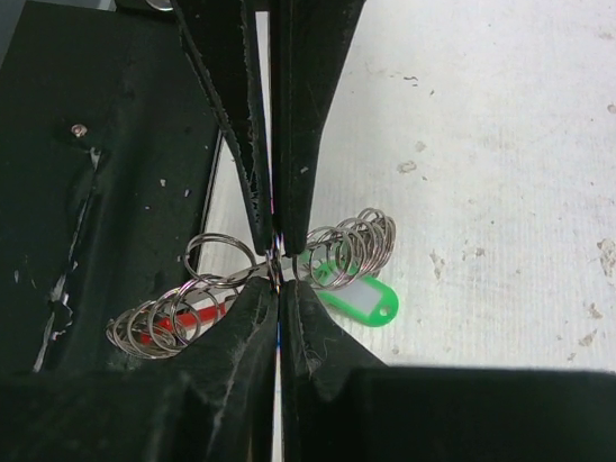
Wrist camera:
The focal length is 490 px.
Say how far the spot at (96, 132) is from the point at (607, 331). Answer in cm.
roughly 30.2 cm
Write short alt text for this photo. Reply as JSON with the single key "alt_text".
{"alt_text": "A black robot gripper over looped metal wire with coloured plastic tags, on a scuffed white surface beside a dark area."}
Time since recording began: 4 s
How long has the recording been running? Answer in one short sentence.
The recording has been running for 4 seconds.
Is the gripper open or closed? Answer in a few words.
Closed, or very nearly so
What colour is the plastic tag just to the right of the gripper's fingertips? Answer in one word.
Green
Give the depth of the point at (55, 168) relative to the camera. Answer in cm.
roughly 26.3 cm
